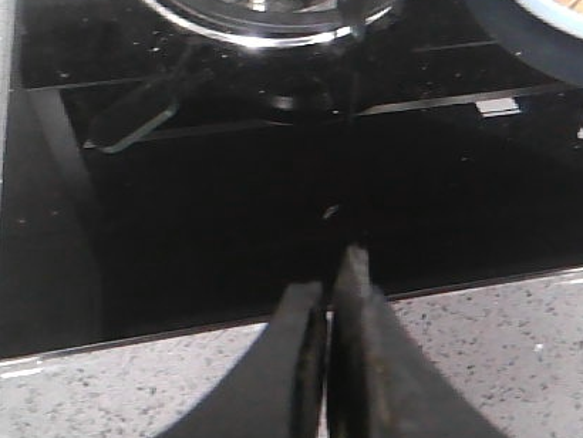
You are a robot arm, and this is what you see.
[request] Which of the point at (398, 208) and the point at (95, 424) is at the front, depth-wise?
[reply] The point at (95, 424)
[request] Which of the point at (201, 165) and the point at (461, 390) is at the front, depth-wise?
[reply] The point at (461, 390)
[request] What depth would a depth sensor at the camera report for the point at (323, 140) (millimetres)?
[reply] Around 347 millimeters
[request] The point at (377, 171) — depth (millimetres)?
[reply] Around 337 millimeters
[request] What's the depth of the point at (262, 242) in this frame (millimetres)?
[reply] Around 316 millimeters
[request] Next, the distance between the point at (323, 140) and the point at (377, 171). In millimetres, please.
[reply] Around 32 millimeters
[request] The point at (201, 165) to the point at (461, 390), how far (millimetres)?
[reply] Around 156 millimeters
